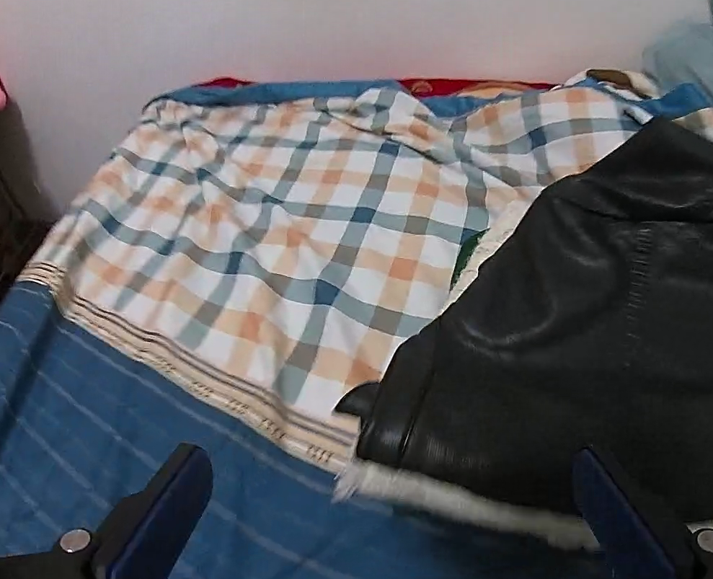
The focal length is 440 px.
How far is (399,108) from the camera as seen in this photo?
67.4 centimetres

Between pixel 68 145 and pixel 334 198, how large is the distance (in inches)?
44.48

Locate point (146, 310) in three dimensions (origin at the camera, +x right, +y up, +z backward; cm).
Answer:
(-26.2, -2.3, -50.7)

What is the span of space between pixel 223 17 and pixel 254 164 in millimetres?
427

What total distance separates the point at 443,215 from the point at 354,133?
0.830 ft

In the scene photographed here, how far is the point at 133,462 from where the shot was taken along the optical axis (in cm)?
38.0

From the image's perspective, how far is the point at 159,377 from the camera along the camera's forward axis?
442mm

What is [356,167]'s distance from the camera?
24.76 inches

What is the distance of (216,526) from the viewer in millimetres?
332

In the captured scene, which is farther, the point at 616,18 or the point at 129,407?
the point at 616,18

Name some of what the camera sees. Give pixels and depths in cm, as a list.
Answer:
- checked sheet (271, 232): 56.4 cm

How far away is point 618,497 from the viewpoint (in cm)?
8.0

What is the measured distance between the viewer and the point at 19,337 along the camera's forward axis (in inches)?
19.22

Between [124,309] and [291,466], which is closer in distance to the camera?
[291,466]

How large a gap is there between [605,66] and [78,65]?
1.294 metres

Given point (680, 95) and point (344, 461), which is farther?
point (680, 95)

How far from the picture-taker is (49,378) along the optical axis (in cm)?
46.0

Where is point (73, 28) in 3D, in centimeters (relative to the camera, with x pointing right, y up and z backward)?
(-77.0, 70.6, -85.0)
